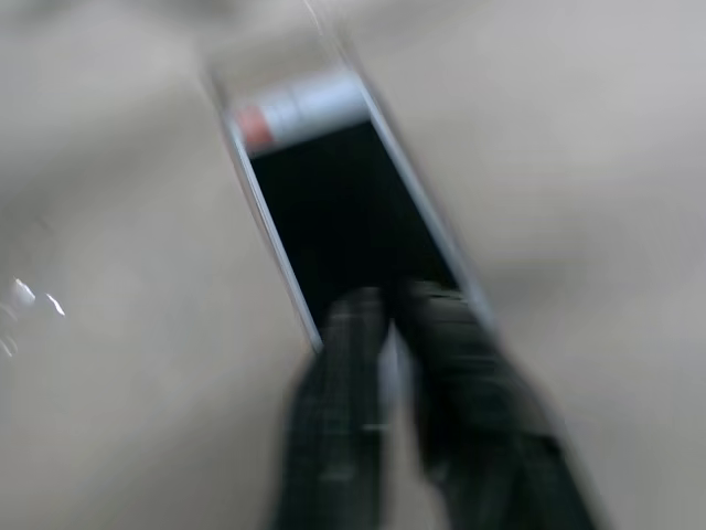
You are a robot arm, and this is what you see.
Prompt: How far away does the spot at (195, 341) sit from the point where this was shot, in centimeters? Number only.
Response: 15.3

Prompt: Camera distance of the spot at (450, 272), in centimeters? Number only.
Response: 15.9

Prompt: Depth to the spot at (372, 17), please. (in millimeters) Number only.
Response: 192

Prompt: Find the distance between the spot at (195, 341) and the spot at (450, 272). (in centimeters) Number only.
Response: 9.4

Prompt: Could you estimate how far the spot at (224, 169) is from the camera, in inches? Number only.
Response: 6.8

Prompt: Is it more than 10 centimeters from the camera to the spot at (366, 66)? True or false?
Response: true

